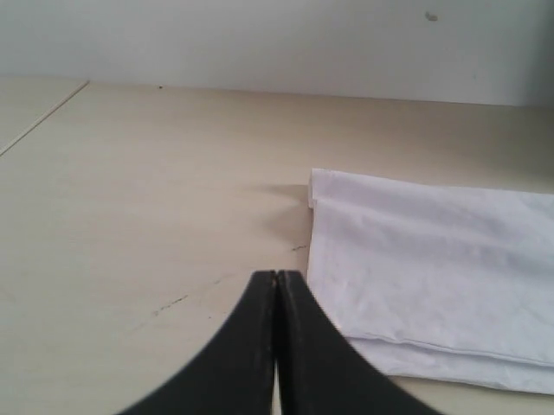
Comparing the spot at pixel [74, 63] and the spot at pixel [49, 124], the more distant object is the spot at pixel [74, 63].
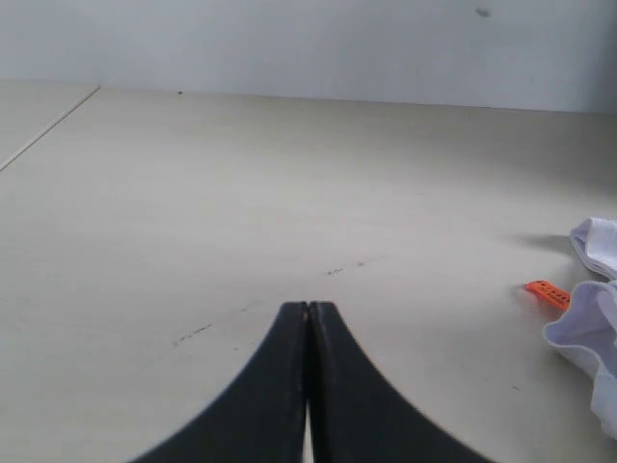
Comparing the spot at pixel [246, 303] and the spot at pixel [452, 413], the more distant object is the spot at pixel [246, 303].
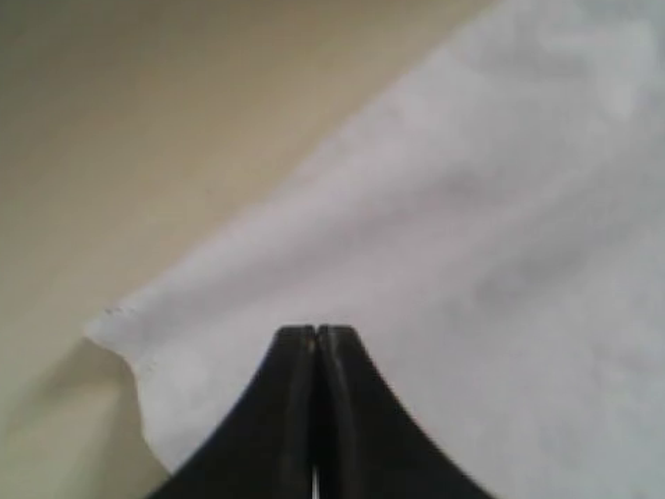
Comparing the spot at pixel [393, 482] and the spot at pixel [441, 301], the more distant object is the spot at pixel [441, 301].
